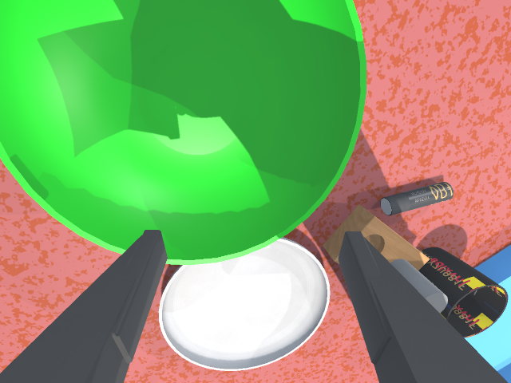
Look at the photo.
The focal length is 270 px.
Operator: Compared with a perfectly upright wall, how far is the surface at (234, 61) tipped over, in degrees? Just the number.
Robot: 87
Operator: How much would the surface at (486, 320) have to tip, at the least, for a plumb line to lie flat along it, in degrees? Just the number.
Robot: 1
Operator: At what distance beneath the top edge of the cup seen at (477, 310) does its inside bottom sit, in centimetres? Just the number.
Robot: 4.2
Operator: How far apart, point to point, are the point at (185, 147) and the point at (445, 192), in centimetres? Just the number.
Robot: 18.7
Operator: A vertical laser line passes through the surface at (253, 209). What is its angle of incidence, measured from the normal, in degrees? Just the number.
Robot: 54
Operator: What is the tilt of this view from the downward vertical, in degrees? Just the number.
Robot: 24
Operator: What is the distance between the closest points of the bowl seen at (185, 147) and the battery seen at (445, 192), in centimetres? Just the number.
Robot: 7.8
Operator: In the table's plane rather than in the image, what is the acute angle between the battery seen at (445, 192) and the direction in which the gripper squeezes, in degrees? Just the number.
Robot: 11
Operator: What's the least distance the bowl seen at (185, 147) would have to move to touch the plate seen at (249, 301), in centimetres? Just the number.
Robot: 2.1
